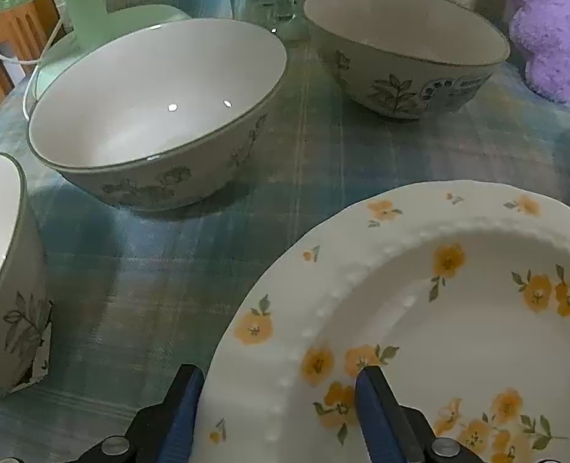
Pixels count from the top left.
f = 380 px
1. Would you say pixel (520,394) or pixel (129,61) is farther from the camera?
pixel (129,61)
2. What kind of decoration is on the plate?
The plate is decorated with yellow-orange flowers and green leaves.
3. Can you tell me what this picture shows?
A dark two-fingered gripper is at the edge of a white floral plate on a plaid cloth, with pale bowls decorated with plant designs around it and something fuzzy and purple in the corner.
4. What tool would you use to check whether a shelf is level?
A spirit level
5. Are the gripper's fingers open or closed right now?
The gripper is open, with a clear gap between its two dark fingers.
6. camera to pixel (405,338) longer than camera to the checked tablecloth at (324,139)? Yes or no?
no
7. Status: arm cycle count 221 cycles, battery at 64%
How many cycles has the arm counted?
The arm has counted 221 cycles.
